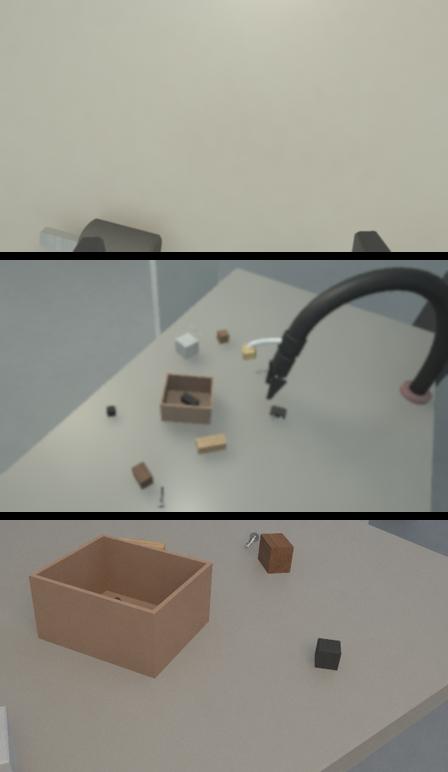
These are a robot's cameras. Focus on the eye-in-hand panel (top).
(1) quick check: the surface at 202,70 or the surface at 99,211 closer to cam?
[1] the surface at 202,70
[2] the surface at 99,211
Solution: [1] the surface at 202,70
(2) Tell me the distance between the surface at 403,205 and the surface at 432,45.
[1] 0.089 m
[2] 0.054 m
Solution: [2] 0.054 m
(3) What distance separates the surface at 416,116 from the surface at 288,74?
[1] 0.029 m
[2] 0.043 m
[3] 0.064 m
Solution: [2] 0.043 m
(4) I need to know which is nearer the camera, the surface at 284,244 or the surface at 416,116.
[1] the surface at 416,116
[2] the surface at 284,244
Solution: [1] the surface at 416,116
